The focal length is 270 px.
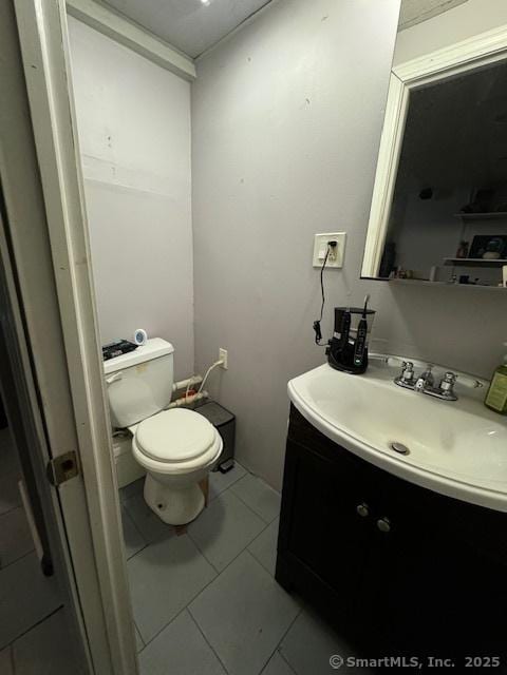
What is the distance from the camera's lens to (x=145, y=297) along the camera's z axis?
1519mm

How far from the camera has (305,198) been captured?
110 centimetres

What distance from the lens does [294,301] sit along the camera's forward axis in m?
1.22

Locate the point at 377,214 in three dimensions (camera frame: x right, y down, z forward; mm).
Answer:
(421, -418, 913)

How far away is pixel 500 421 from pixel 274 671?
103cm

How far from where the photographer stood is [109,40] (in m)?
1.17

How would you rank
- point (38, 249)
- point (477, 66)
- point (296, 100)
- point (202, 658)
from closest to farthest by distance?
point (38, 249)
point (477, 66)
point (202, 658)
point (296, 100)

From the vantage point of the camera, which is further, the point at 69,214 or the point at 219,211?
the point at 219,211

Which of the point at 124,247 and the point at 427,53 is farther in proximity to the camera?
the point at 124,247

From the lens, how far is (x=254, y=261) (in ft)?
4.38

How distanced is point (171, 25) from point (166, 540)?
2.27 m

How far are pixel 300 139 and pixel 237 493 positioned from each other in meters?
1.70

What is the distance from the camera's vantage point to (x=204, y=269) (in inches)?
63.7

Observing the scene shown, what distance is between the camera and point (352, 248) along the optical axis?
3.34ft

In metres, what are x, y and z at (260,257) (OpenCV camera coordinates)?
(0.03, -0.39, 1.31)

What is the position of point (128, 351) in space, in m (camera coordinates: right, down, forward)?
(-0.62, 0.07, 1.34)

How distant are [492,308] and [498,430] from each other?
35 cm

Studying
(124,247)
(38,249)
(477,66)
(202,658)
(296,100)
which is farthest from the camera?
(124,247)

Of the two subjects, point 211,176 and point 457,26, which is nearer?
point 457,26

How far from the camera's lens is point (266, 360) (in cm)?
139

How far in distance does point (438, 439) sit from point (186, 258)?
1503 millimetres

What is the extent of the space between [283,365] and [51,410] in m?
1.01

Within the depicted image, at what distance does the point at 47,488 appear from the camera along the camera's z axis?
0.53 metres
